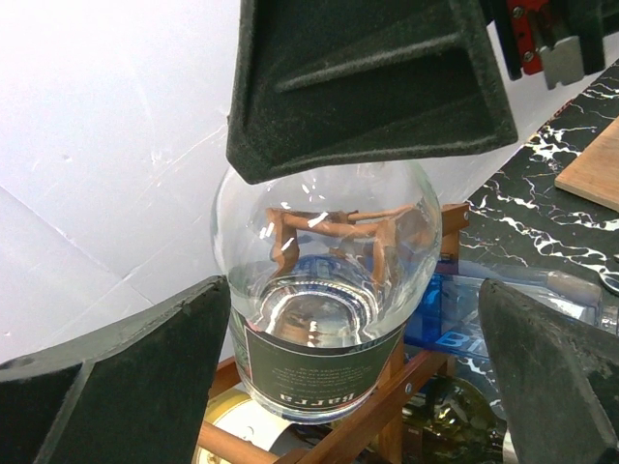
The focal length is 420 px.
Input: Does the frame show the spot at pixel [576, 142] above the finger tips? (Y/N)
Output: Y
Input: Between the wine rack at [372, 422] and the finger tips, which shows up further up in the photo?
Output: the finger tips
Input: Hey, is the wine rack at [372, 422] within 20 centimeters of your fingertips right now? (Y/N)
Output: Y
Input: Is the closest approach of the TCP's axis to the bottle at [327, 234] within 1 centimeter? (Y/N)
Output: N
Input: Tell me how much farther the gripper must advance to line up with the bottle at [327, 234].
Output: 0.9 centimeters
